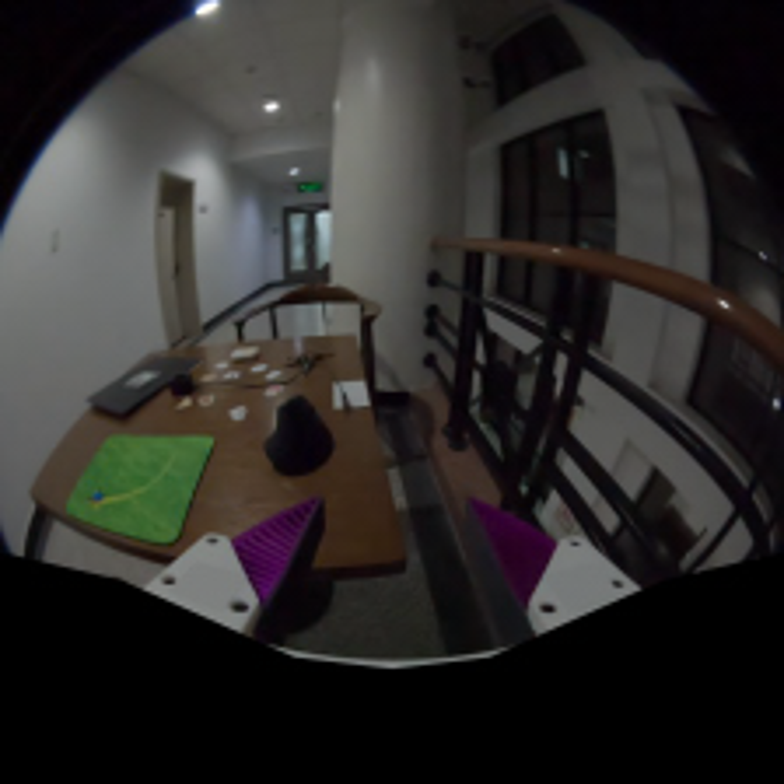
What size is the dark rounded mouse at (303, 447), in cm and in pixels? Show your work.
Actual span: about 7.5 cm
Endpoints: (277, 421), (320, 463)
Span in the image = sqrt((320 - 277)^2 + (463 - 421)^2) = 60 px
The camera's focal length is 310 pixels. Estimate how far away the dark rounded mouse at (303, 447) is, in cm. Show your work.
Distance from the camera = focal length * actual span / span in the image = 310 * 7.5 / 60 = 38.8 cm
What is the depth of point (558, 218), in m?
3.725
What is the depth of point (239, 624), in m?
0.055
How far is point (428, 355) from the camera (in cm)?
176.9
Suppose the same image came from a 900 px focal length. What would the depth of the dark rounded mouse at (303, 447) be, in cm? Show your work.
Distance from the camera = focal length * actual span / span in the image = 900 * 7.5 / 60 = 112.5 cm
